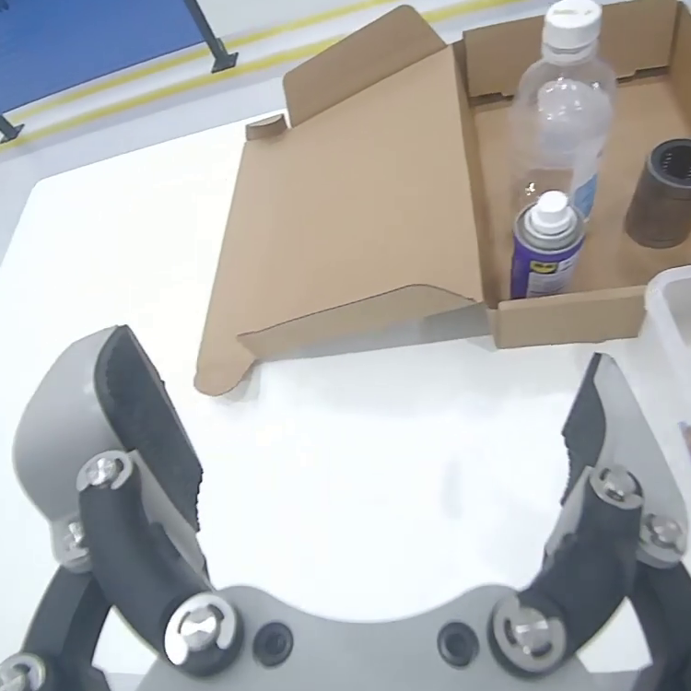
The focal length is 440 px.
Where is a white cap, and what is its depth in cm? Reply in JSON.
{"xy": [572, 20], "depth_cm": 23.2}
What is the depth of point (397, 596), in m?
0.292
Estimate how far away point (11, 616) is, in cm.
35.1
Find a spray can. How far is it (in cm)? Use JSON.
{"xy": [547, 230], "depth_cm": 27.3}
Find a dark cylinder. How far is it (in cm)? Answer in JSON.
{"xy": [683, 169], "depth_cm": 32.4}
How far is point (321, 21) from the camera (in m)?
2.188
